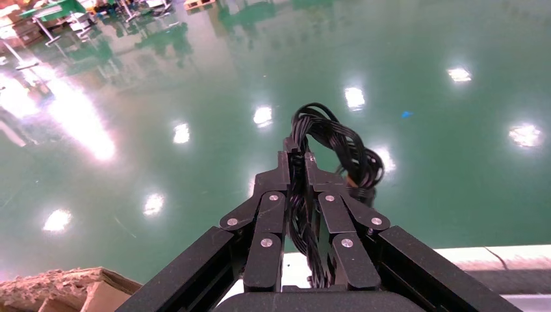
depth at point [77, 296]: 35.6 centimeters
